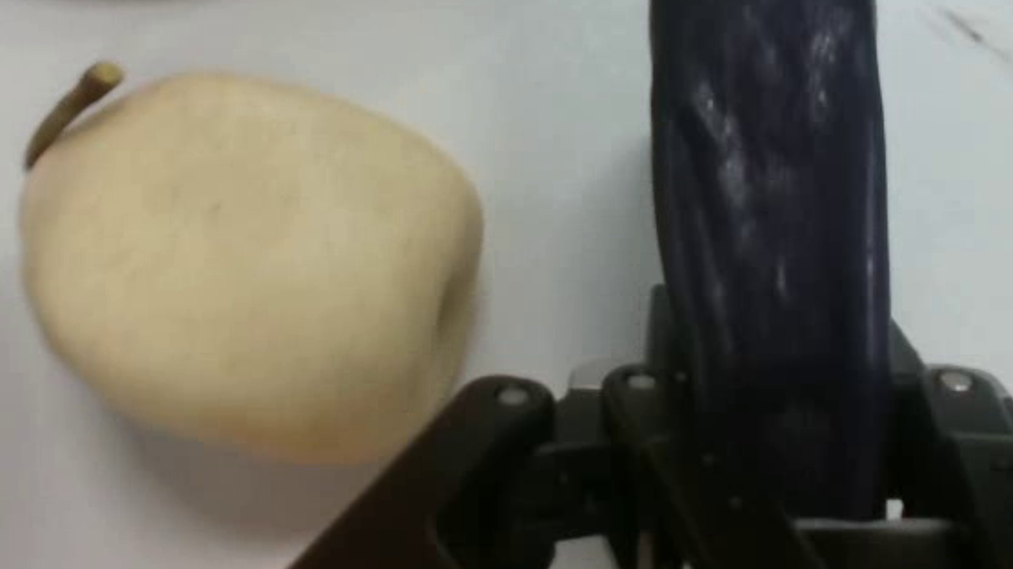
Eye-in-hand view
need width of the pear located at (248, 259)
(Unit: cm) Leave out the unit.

8.8

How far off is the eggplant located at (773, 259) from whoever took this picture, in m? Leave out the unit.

0.145

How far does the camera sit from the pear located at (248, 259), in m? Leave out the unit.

0.183

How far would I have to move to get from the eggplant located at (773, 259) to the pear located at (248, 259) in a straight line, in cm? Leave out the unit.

8.9

